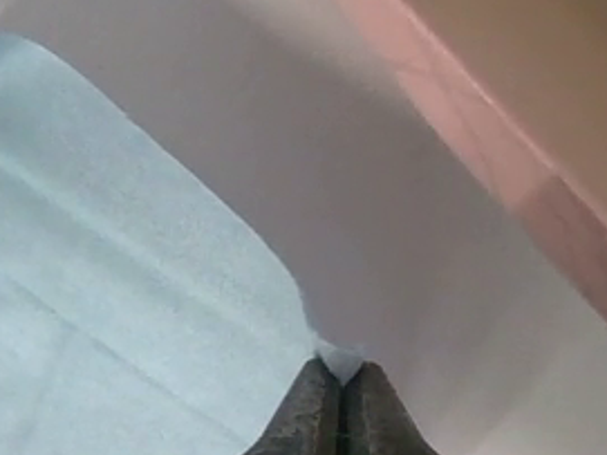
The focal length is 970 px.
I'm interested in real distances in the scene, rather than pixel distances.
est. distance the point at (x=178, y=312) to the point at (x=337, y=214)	1.4 inches.
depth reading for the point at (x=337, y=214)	7.3 inches.
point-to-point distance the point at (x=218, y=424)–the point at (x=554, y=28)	3.8 inches.
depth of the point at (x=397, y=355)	7.3 inches.
